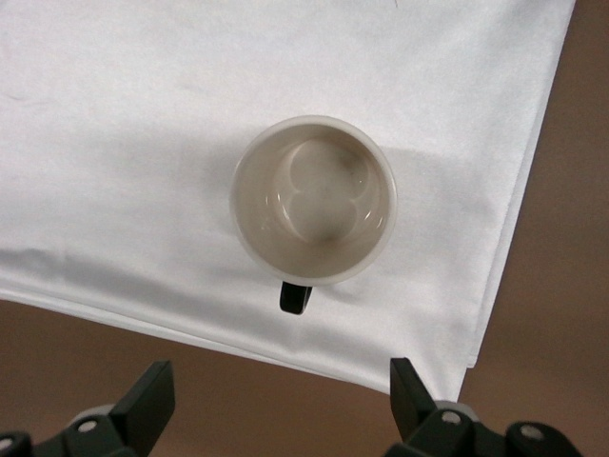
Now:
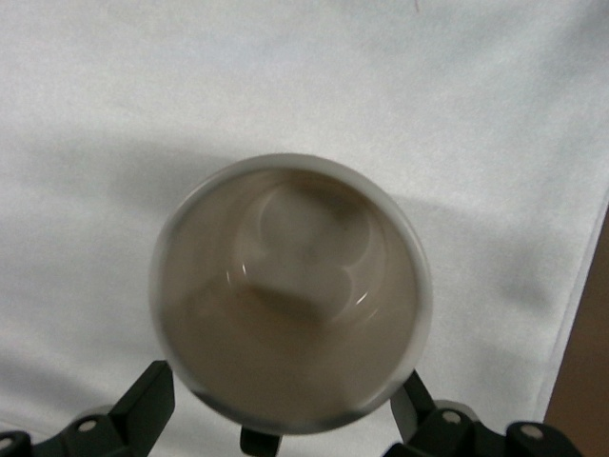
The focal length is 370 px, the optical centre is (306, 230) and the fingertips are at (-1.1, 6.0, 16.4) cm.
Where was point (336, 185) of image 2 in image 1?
[343, 138]
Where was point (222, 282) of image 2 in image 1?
[270, 211]
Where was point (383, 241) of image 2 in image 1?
[377, 179]
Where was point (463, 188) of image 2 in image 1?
[434, 134]
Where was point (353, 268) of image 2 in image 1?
[357, 200]
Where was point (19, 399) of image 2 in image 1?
[128, 299]
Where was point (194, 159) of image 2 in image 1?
[240, 124]
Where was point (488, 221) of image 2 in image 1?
[452, 157]
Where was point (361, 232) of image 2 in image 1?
[362, 174]
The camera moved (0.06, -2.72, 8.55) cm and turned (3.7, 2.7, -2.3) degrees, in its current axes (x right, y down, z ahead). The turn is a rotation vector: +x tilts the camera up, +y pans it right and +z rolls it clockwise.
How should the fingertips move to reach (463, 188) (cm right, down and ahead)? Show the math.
Same point in image 1: (434, 134)
Lens distortion: small
Corrected for the turn = (434, 134) rotated by (-3.7, -2.7, 2.3) degrees = (416, 165)
Shift in x = 416 - 463 = -47 px
Pixels from centre = 416 - 306 = 110 px
Depth = (focal length * move right - pixels from centre * move ahead) / shift = (370 * 0.06 - 110 * 8.55) / (-47) = (22.2 - 940.5) / (-47) = -918.3 / (-47) = 19.5 cm
Right of the camera = (x - centre x) * depth / focal length = (463 - 306) * 19.5 / 370 = 8.3 cm
Down from the camera = (y - centre y) * depth / focal length = (188 - 230) * 19.5 / 370 = -2.2 cm
Offset = (right, down, depth) - fingertips = (8.3, -2.2, 19.5) - (-1.1, 6.0, 16.4) = (9.4, -8.2, 3.1) cm
Between the fingers? no
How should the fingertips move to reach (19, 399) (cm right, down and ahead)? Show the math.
Same point in image 1: (128, 299)
Lens distortion: small
Corrected for the turn = (128, 299) rotated by (-3.7, -2.7, 2.3) degrees = (100, 318)
Shift in x = 100 - 19 = 81 px
Pixels from centre = 100 - 306 = -206 px
Depth = (focal length * move right - pixels from centre * move ahead) / shift = (370 * 0.06 - (-206) * 8.55) / 81 = (22.2 - (-1761.3)) / 81 = 1783.5 / 81 = 22.0 cm
Right of the camera ~ -17.3 cm
Down from the camera ~ 10.2 cm
Offset = (right, down, depth) - fingertips = (-17.3, 10.2, 22.0) - (-1.1, 6.0, 16.4) = (-16.2, 4.2, 5.6) cm
Between the fingers? no
